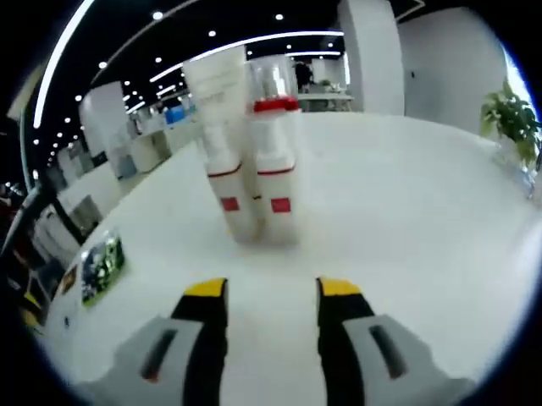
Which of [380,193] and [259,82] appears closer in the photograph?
[259,82]

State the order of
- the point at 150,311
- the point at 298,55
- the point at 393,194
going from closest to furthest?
the point at 150,311 < the point at 393,194 < the point at 298,55

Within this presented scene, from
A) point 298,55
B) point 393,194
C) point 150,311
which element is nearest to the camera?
point 150,311

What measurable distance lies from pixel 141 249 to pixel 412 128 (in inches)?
32.69

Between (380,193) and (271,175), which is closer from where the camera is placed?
(271,175)

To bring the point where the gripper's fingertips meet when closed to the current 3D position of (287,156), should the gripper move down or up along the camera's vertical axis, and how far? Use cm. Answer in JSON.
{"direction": "up", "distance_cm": 8.6}

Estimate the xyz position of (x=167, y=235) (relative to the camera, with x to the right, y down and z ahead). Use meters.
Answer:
(-0.140, 0.047, 0.206)

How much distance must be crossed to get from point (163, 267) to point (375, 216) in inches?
9.68

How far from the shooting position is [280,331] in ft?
0.330

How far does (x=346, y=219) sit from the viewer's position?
181mm

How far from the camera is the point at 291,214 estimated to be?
14.3 centimetres

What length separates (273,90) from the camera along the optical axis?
0.399 feet

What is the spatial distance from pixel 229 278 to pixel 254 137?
0.121 m

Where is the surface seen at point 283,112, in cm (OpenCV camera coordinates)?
(0.9, -6.7, 12.4)

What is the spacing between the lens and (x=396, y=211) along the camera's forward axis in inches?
6.84

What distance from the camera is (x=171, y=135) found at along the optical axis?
2.311m

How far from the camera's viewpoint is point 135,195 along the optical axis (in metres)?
0.341

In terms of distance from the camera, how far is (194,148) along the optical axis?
565 mm

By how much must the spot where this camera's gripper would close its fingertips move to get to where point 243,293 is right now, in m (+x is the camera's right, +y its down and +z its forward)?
(-0.035, 0.021, 0.004)

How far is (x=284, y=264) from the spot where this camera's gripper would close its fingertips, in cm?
2.2

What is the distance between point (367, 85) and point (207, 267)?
2.618m

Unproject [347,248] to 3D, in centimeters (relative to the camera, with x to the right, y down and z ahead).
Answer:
(7.1, 4.4, 15.1)

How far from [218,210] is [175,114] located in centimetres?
280.4

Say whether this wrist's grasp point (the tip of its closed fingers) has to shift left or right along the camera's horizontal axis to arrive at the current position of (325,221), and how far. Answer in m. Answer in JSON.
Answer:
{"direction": "right", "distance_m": 0.047}

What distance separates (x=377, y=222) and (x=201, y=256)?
19.1cm

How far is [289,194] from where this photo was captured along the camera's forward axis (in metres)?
0.132

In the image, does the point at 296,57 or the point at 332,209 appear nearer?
the point at 332,209
